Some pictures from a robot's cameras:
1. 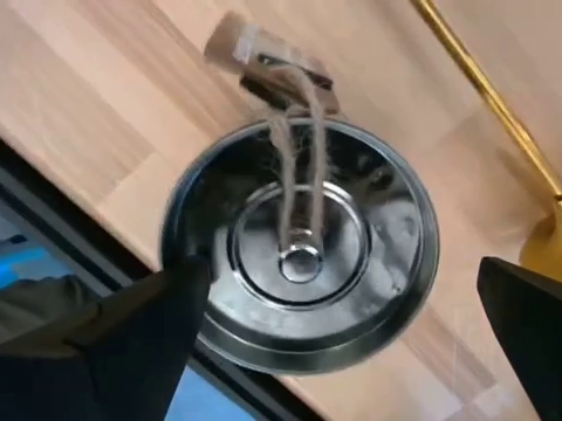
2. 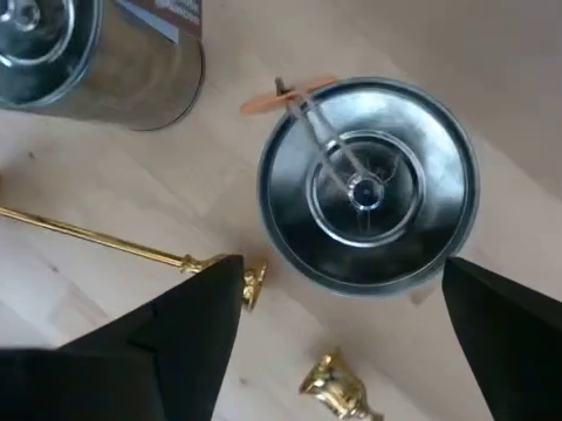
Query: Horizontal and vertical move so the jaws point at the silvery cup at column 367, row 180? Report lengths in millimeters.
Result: right: 8 mm, up: 20 mm
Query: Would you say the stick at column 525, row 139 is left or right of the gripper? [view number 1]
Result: right
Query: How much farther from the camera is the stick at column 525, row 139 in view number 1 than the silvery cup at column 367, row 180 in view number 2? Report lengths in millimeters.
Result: 40 mm
